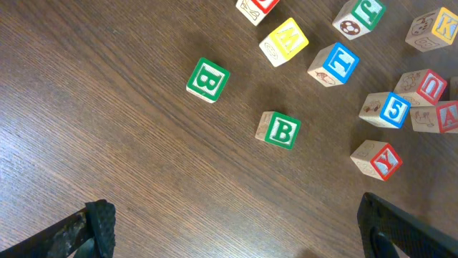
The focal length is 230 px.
1. An instruction says 'move ___ from the red-faced cube at (376, 158) to reach the block at (285, 41)' in the camera's view. Which word would make it wrong, left or right?
right
2. Would the red-faced cube at (376, 158) be left of centre in a horizontally flipped copy of this image?
yes
